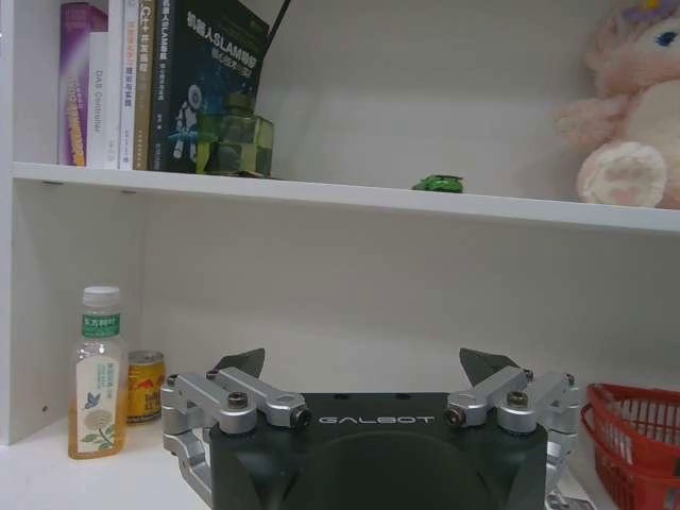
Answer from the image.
Nearer to camera: the pink plush rabbit, or the can at pixel (145, 379)?
the pink plush rabbit
Distance from the can at pixel (145, 379) to the bottle at pixel (98, 409)?
91mm
